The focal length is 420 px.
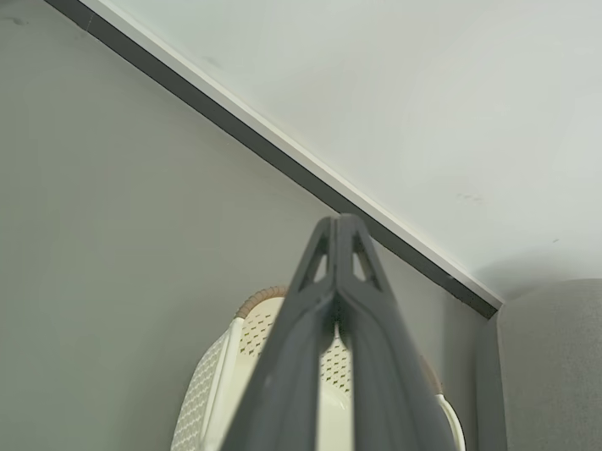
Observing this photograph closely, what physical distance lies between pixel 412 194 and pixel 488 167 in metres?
0.138

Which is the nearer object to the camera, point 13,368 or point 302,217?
point 13,368

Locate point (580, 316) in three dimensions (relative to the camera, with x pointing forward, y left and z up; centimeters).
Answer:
(62.3, -43.6, -14.4)

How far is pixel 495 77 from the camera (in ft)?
1.824

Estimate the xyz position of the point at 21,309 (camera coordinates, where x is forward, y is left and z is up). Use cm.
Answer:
(43.4, 27.9, -8.4)

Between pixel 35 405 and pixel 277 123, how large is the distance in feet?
1.608

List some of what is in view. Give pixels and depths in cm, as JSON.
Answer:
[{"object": "basket", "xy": [205, 437], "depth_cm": 32.9}]

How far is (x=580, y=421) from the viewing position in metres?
0.538

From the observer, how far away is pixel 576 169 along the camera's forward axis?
0.629 m

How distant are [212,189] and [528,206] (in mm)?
542

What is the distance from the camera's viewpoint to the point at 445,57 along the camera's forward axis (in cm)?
55.1

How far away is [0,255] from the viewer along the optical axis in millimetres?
444

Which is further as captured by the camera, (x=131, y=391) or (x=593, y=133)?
(x=593, y=133)

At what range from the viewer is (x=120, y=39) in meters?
0.638

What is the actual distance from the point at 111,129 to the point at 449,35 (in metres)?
0.489

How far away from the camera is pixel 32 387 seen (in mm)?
411

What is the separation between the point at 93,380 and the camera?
0.444 metres
